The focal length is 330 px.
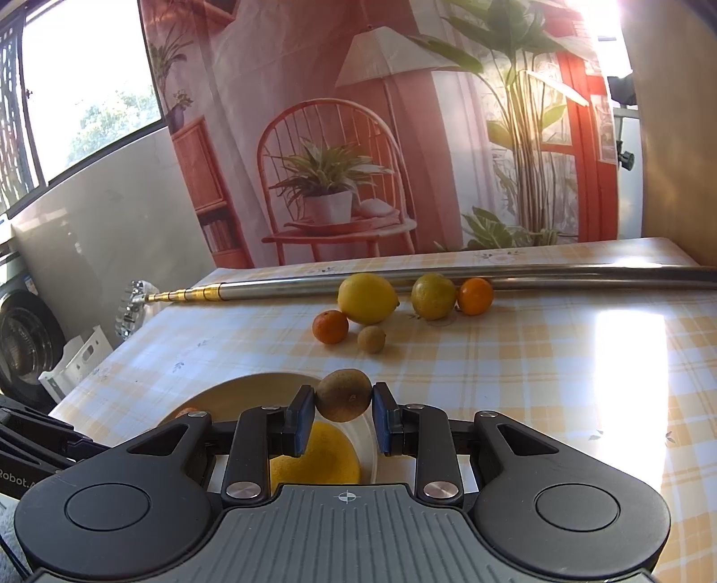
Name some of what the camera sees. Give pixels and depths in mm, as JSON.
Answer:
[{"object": "small brown fruit", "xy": [371, 339], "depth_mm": 313}, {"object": "brown kiwi", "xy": [343, 395], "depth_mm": 140}, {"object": "orange", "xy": [474, 295], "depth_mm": 320}, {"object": "green citrus", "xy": [433, 295], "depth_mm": 325}, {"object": "lemon", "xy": [366, 298], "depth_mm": 345}, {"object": "mandarin", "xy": [330, 326], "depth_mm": 343}]

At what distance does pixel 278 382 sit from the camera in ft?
0.918

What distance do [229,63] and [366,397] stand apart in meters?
1.000

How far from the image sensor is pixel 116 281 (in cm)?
125.2

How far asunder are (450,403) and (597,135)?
673 millimetres

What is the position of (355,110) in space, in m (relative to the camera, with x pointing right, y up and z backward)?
(0.025, 0.476, -0.686)

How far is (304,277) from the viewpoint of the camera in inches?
18.08

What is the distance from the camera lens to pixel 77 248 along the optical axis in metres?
1.123

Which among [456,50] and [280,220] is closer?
[456,50]

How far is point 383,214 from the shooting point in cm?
81.7

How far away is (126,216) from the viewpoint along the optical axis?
3.891ft

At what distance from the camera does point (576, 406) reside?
198mm

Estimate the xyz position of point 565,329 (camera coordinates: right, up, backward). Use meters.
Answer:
(0.210, -0.014, -0.270)

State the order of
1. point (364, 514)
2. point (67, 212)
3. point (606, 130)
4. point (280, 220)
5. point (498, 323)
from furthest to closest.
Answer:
point (67, 212) → point (280, 220) → point (606, 130) → point (498, 323) → point (364, 514)

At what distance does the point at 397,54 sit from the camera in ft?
1.862

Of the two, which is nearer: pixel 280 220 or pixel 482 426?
pixel 482 426

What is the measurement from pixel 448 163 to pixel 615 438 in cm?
67.2

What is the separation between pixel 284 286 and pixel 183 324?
0.612ft
